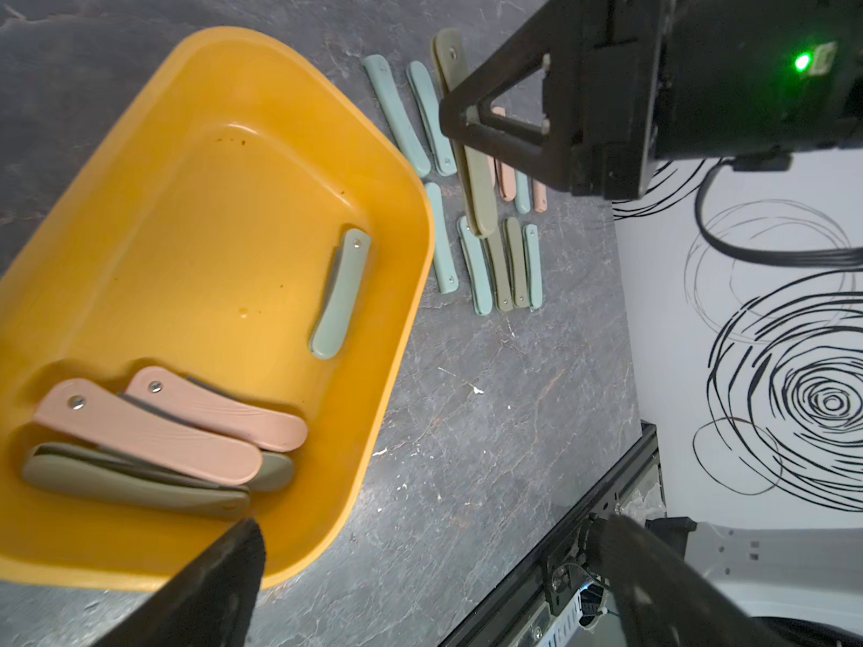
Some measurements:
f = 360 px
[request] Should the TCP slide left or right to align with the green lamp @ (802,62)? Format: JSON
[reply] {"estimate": "right"}
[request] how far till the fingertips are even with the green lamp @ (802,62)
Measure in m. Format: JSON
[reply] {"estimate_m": 0.067}
